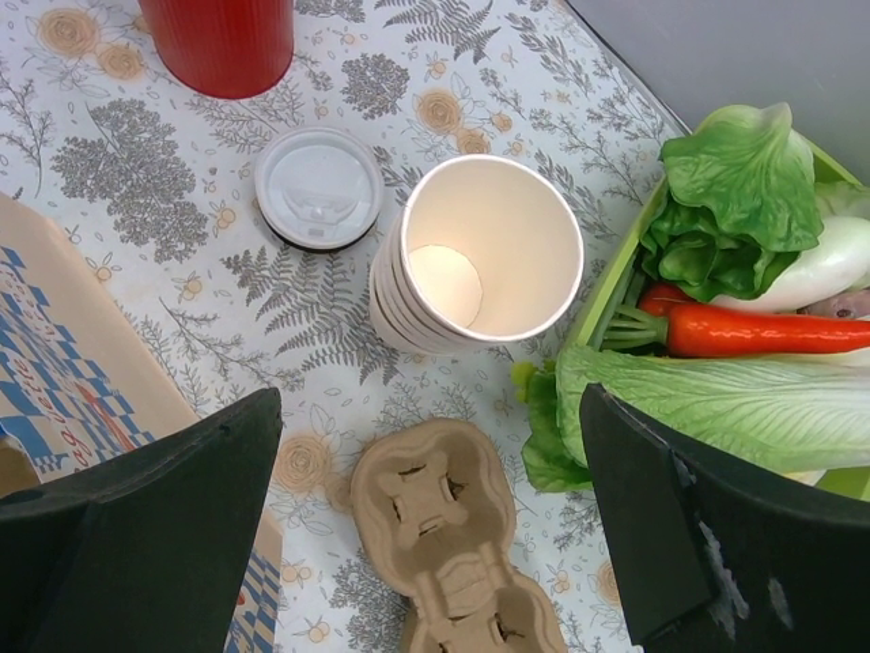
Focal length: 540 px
Input: As the camera sees it, how much left or right, up or down, and forward or back does the brown moulded-pulp cup carrier at (432, 499) need to travel to get to the white lid at (318, 180)? (Unit: centimetres) Positive means right and up and forward.
Output: [-8.5, 23.7, 0.4]
Input: Considering only width, is the white lid too wide to pass between fingers opened to 20cm? Write 1 for yes and 0 for no.
Output: 0
